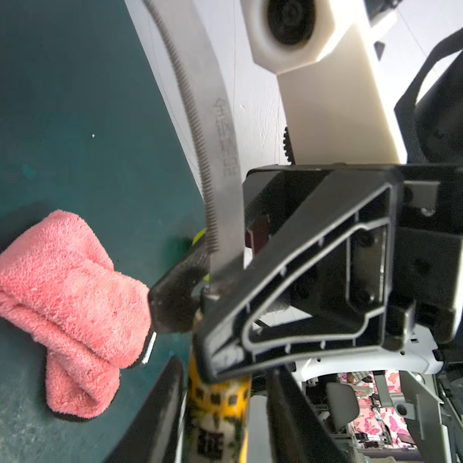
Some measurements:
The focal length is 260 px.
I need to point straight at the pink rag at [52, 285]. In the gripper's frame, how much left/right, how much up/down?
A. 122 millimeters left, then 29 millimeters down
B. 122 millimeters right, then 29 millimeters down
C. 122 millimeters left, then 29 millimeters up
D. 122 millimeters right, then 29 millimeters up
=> A
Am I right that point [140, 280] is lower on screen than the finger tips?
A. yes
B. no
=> B
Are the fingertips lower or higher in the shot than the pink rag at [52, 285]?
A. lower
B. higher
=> A
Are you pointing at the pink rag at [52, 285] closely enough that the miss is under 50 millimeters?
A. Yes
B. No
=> B
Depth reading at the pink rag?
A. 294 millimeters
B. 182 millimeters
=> B
